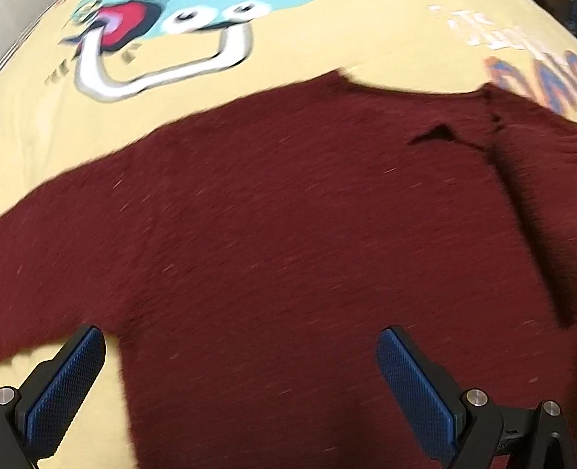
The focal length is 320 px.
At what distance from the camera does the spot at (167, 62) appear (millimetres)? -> around 341 millimetres
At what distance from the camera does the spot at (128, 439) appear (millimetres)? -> around 166 millimetres
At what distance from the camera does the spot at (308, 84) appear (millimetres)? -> around 267 millimetres
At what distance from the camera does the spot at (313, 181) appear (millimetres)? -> around 233 millimetres
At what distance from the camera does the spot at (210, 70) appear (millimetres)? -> around 322 millimetres
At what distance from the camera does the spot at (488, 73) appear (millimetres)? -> around 311 millimetres
